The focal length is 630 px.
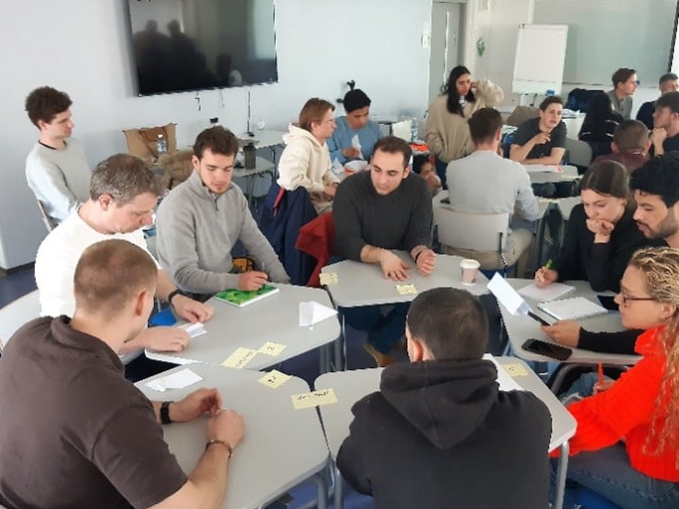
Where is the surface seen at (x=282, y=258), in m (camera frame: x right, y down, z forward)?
(-0.34, 0.02, 3.78)

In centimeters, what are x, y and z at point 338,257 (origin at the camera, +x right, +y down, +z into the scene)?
(-1, 2, 350)

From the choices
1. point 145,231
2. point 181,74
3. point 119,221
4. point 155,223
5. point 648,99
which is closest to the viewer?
point 119,221

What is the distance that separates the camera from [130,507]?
1.59 m

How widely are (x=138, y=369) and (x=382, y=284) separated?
3.79 feet

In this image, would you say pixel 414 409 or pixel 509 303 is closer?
pixel 414 409

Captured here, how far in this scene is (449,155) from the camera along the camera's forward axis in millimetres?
6006

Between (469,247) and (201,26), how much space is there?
4031mm

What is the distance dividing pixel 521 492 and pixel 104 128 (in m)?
5.44

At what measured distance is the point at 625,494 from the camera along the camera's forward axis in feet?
6.41

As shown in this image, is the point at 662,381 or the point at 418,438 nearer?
the point at 418,438

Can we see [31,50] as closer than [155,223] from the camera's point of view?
No

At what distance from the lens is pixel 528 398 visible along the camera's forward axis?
146cm

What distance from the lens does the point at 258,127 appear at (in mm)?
7380

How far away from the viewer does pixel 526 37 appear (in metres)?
10.4

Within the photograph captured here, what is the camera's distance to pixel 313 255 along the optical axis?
354 centimetres

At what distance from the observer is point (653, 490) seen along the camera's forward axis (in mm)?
1918

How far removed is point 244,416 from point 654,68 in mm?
9792

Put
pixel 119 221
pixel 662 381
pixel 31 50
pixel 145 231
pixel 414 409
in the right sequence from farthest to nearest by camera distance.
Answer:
pixel 31 50 > pixel 145 231 > pixel 119 221 > pixel 662 381 > pixel 414 409

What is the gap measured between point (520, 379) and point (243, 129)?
18.7 feet

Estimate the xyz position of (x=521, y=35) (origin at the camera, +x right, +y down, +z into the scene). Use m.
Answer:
(3.04, -3.66, 10.48)

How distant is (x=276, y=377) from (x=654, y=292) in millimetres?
1279

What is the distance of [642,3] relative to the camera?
9.53 m
